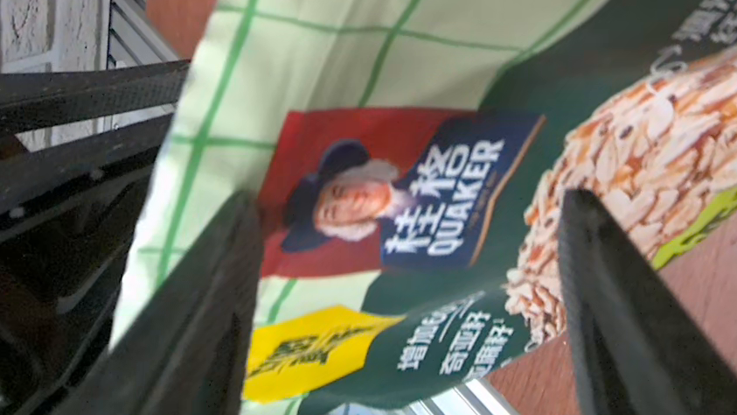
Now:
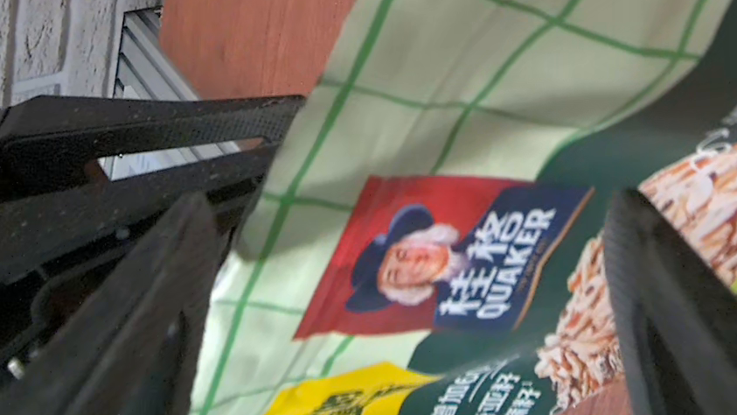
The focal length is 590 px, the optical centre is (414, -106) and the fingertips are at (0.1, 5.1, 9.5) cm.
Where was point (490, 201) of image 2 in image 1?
[429, 134]
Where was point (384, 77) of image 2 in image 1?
out of view
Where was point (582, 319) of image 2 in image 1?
[544, 252]
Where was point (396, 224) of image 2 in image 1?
[327, 161]
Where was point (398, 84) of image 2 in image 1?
[305, 7]
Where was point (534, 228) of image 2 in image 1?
[482, 160]
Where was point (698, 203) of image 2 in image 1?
[660, 129]
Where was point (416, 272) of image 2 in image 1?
[355, 209]
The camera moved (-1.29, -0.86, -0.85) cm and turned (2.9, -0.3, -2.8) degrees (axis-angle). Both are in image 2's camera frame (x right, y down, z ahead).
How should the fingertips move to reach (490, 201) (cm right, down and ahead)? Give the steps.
In image 1: (429, 134)
Lens distortion: small
Without the rotation = (429, 134) rotated by (-2.9, 0.3, 2.8) degrees = (420, 170)
Shift in x = 420 - 490 = -70 px
Pixels from centre = 420 - 414 = 6 px
Depth = (focal length * move right - pixels from centre * move ahead) / shift = (590 * (-1.29) - 6 * (-0.85)) / (-70) = (-761.1 - (-5.1)) / (-70) = -756 / (-70) = 10.8 cm
Right of the camera ~ 1.4 cm
Down from the camera ~ 5.3 cm
From the fingertips = (right, down, depth) - fingertips = (1.4, 5.3, 10.8) - (0.1, 5.1, 9.5) = (1.3, 0.2, 1.3) cm
Between the fingers? maybe
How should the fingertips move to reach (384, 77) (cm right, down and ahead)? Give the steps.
In image 1: out of view, so can't triangulate
Depth by eye ~ 8.7 cm
Right of the camera ~ -0.4 cm
Down from the camera ~ 2.5 cm
From the fingertips = (right, down, depth) - fingertips = (-0.4, 2.5, 8.7) - (0.1, 5.1, 9.5) = (-0.5, -2.6, -0.8) cm
Between the fingers? no
